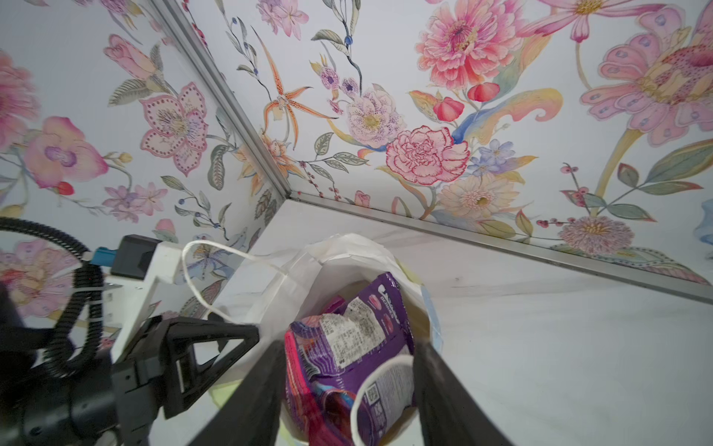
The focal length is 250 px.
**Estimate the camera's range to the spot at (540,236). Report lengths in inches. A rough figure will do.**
Approximately 19in.

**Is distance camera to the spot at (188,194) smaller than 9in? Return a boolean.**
False

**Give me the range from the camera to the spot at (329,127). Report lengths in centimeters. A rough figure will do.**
Somewhere near 53cm.

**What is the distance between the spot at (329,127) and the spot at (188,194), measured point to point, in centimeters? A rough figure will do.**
Straight line: 35cm.

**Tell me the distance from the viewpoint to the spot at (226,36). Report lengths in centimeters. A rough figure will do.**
About 47cm.

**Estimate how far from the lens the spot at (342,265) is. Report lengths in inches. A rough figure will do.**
Approximately 13in.

